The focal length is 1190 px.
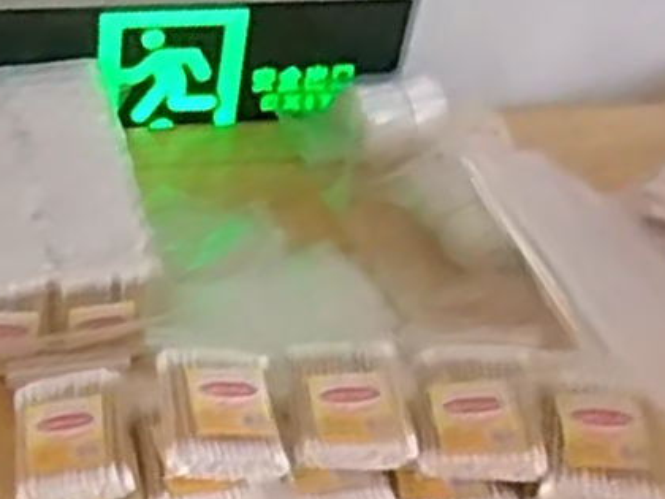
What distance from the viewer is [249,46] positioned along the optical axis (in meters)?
0.854

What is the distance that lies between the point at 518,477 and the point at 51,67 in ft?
1.296

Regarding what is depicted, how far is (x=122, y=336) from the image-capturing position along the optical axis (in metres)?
0.676

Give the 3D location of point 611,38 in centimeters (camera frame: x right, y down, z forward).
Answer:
(20.2, -15.7, 96.6)

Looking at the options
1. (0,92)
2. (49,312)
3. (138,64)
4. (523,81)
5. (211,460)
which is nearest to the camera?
(211,460)

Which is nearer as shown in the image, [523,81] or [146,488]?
[146,488]

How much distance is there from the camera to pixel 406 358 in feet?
2.108

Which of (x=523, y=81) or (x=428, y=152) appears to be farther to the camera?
(x=523, y=81)

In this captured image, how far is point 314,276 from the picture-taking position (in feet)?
2.502

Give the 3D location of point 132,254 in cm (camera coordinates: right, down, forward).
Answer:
(-11.2, 0.3, 66.6)

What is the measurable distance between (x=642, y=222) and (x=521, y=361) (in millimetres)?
249

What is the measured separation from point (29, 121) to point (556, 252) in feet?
1.237

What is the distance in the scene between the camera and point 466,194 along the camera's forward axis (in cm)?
80.7

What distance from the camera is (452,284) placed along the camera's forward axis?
0.757 meters

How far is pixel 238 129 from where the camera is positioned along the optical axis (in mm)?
896

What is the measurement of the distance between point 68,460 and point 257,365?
109 mm

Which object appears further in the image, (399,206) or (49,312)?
(399,206)

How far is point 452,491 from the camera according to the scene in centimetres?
59.8

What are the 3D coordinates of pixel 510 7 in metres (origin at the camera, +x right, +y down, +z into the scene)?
(0.129, -0.182, 0.956)

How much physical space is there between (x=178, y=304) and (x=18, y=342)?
113 millimetres

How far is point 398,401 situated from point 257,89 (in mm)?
337

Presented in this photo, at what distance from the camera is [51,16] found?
0.791 m

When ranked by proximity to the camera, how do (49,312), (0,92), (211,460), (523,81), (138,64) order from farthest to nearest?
(523,81), (138,64), (0,92), (49,312), (211,460)
